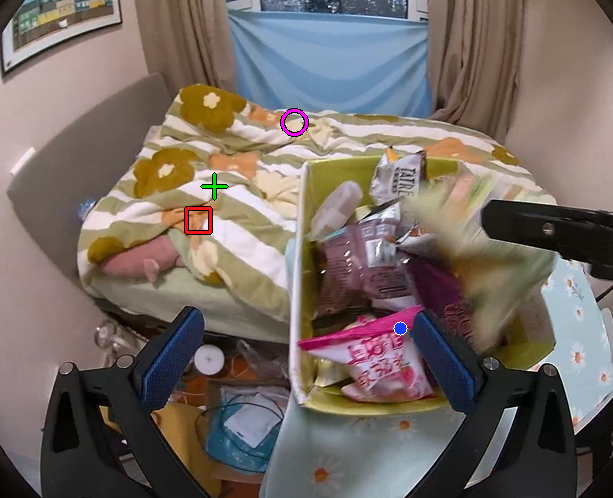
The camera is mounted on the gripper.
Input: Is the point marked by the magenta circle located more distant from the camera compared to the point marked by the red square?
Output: Yes.
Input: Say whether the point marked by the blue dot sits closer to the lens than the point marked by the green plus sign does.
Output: Yes.
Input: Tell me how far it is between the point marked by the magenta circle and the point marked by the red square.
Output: Straight line: 63.9 cm.
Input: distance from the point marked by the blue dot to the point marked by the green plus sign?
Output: Around 71.7 cm, point to point.
